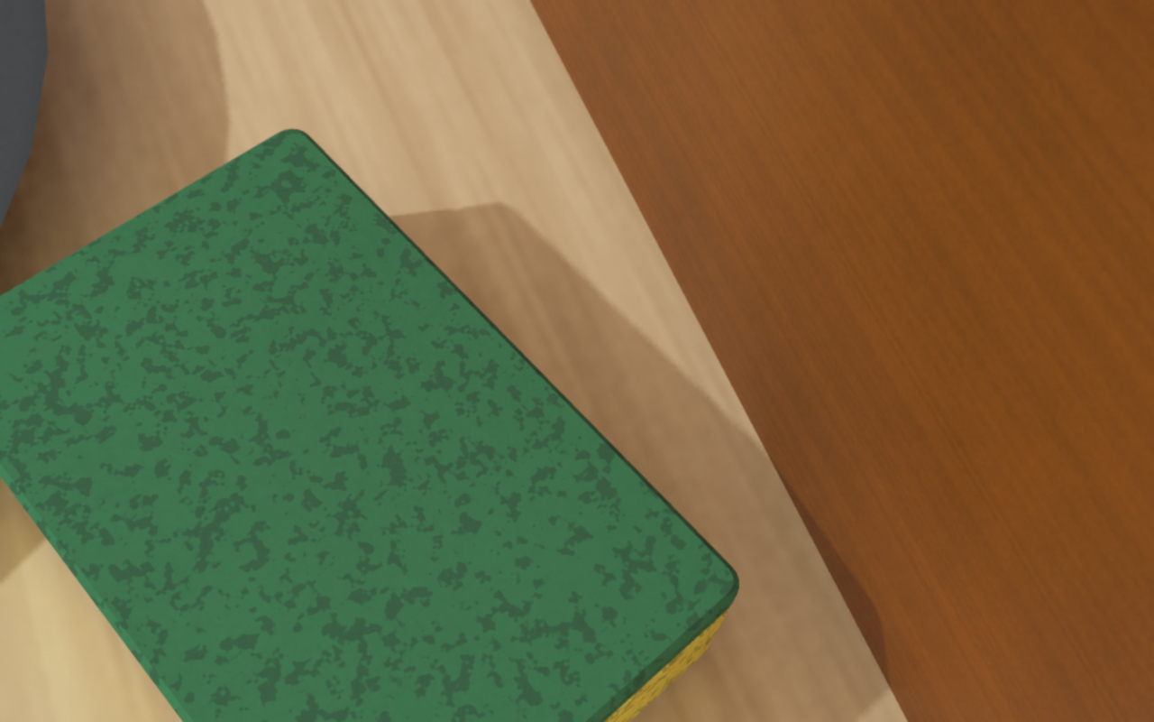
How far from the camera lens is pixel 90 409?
0.177m

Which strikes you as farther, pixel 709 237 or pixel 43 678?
pixel 709 237

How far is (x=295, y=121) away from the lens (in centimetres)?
24.0

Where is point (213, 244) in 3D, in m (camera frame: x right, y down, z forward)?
(-0.055, -0.018, 0.192)

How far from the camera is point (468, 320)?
18.8cm

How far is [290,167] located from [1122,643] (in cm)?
13.7

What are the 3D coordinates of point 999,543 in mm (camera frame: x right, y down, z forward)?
(51, 22, 151)

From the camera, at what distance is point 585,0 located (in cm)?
22.9

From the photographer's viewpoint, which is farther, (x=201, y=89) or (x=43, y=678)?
(x=201, y=89)

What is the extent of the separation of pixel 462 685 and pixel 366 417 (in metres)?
0.041

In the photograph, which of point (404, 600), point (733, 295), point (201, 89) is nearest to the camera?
point (404, 600)

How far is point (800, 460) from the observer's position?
200mm

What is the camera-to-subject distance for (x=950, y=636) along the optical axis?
0.558ft

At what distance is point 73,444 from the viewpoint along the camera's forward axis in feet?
0.571

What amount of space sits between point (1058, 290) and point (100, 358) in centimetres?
12.9

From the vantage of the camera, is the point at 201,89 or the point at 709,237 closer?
the point at 709,237

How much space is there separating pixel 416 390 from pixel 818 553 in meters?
0.071

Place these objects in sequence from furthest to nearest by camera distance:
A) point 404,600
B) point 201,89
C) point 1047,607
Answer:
point 201,89 > point 404,600 > point 1047,607

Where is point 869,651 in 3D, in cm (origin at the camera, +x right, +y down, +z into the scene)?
(4.6, 4.5, 19.7)

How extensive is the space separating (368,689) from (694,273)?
94 mm

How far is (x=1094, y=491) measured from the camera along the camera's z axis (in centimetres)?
13.0

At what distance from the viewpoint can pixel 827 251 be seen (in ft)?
0.558

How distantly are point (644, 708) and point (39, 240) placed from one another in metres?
0.133
